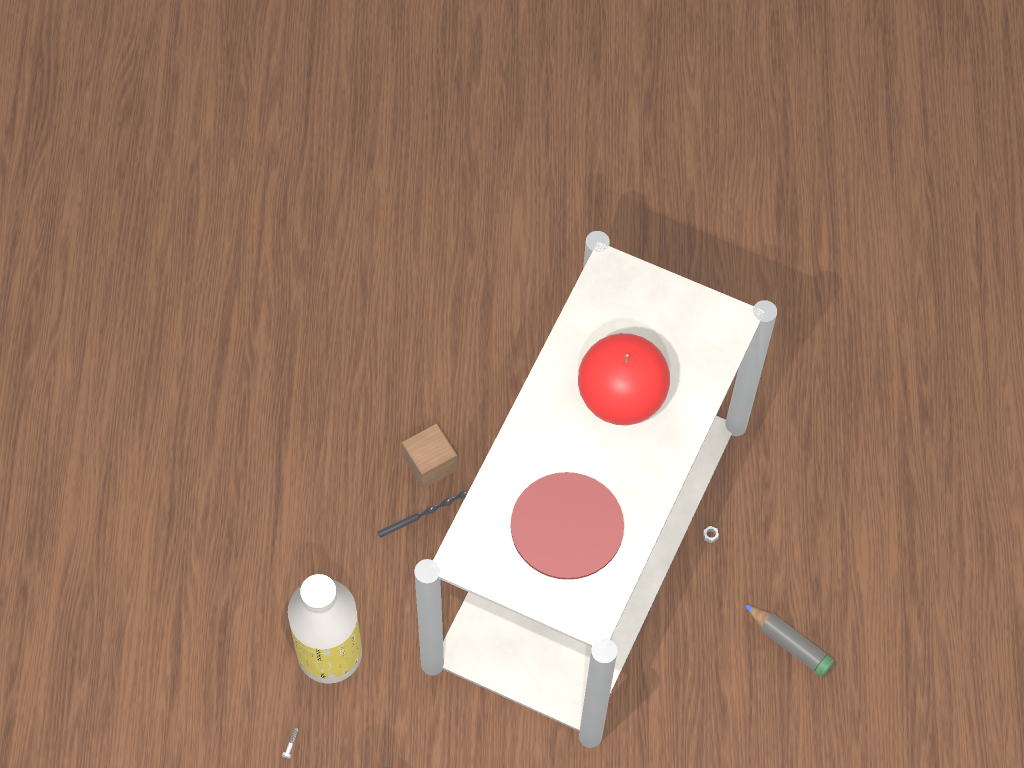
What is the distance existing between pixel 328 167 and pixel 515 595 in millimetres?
616

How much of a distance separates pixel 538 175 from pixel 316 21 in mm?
290

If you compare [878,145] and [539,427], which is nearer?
[539,427]

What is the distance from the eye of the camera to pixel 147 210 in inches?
88.02

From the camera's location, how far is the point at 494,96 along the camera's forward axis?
2.30 metres

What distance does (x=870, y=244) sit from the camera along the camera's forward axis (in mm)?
2231

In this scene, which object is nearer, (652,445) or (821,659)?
(652,445)

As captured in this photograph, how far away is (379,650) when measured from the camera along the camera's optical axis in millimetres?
2047

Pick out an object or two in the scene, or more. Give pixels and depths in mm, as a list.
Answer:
- coaster (567, 525): 1838 mm
- cube (429, 455): 2088 mm

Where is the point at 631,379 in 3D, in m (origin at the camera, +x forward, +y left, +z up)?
(1.824, -0.096, 0.004)

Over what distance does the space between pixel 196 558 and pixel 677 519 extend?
445 mm

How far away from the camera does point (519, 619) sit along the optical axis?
2056mm

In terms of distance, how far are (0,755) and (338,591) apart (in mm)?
348

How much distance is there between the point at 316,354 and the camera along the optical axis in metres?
2.17

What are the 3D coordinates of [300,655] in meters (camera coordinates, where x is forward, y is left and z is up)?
(1.993, 0.186, -0.239)

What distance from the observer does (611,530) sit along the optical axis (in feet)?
6.03

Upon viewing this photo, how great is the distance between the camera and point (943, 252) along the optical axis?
222.9cm

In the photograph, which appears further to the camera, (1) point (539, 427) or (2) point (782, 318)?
(2) point (782, 318)
